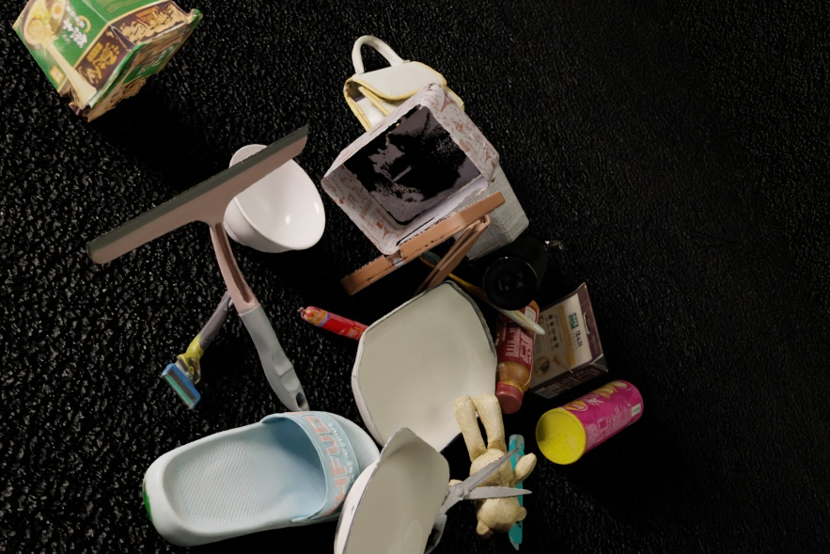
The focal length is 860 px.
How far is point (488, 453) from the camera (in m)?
0.915
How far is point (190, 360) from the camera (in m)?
0.763
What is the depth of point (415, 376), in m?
0.948
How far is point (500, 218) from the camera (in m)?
1.155
